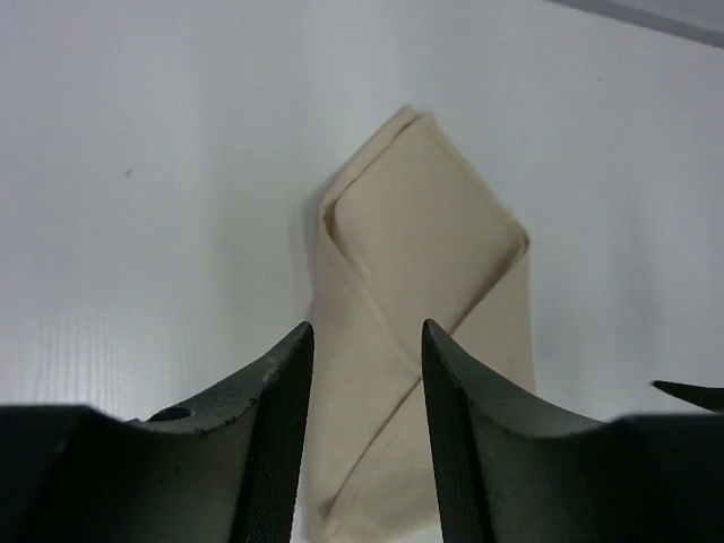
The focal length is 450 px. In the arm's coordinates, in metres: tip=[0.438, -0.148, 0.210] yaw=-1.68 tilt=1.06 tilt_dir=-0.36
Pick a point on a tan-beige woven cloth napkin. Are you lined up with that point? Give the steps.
Tan-beige woven cloth napkin: at (419, 243)
Going straight down, the gripper lands at: (257, 329)
Gap right in the picture ≈ 0.138 m
Gap up in the picture ≈ 0.075 m
Picture right, in the arm's axes = (cos(yaw), sin(yaw)) = (cos(-1.68), sin(-1.68)) = (-0.109, -0.994)
Picture up, in the arm's axes = (-sin(yaw), cos(yaw)) = (0.994, -0.109)
Move = gap right × picture right + gap up × picture up = 0.138 × (-0.109, -0.994) + 0.075 × (0.994, -0.109) = (0.060, -0.145) m
Target = tip + move = (0.438, -0.148) + (0.060, -0.145) = (0.498, -0.293) m
Length of the move = √(0.060² + (-0.145)²) = 0.157 m
Lined up (within 0.02 m)? 0.157 ≥ 0.02, so no
